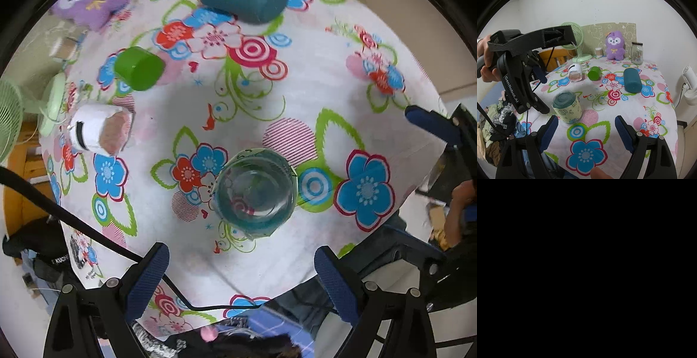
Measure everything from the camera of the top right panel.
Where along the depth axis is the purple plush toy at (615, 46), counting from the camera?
I'd estimate 46.4 cm.

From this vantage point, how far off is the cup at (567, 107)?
17.7 cm, roughly.

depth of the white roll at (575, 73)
Depth: 33.7 cm.

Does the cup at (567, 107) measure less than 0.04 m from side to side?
no

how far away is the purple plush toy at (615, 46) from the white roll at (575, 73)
About 34.7 cm, straight-line.

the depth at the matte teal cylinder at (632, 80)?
About 23.6 cm from the camera.

